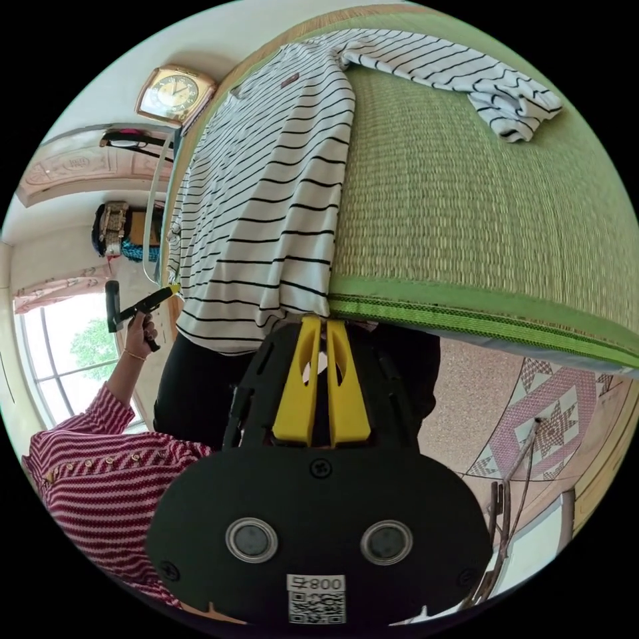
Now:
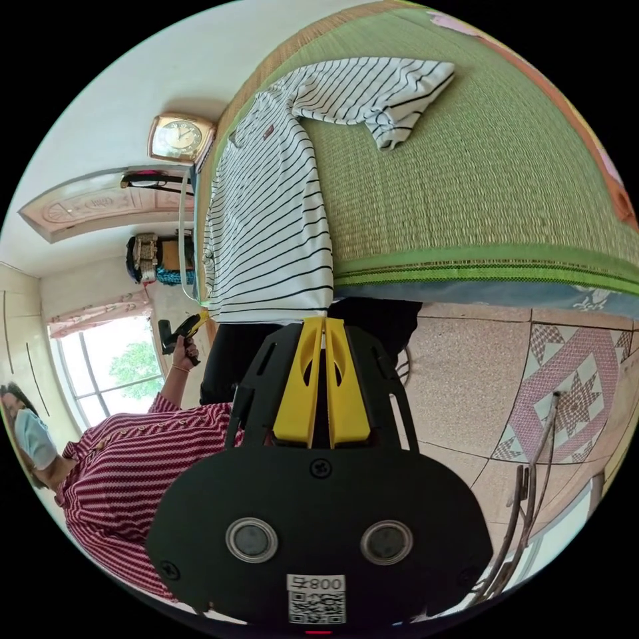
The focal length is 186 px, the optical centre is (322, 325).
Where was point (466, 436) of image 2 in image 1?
[445, 453]
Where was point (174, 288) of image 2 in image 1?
[139, 265]
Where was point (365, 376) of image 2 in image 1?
on the gripper
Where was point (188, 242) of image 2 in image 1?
[159, 215]
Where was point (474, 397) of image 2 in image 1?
[458, 417]
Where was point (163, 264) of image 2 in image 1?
[130, 237]
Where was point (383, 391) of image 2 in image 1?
on the gripper
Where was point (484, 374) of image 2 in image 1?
[472, 397]
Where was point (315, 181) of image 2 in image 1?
moved
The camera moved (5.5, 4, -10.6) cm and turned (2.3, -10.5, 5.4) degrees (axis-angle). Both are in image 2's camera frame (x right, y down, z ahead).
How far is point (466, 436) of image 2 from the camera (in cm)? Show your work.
Same point in image 1: (445, 453)
Lens distortion: too large to triangulate
Depth by eye ≈ 52.0 cm
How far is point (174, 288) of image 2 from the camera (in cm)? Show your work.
Same point in image 1: (139, 265)
Lens distortion: too large to triangulate
Depth by eye ≈ 211.5 cm
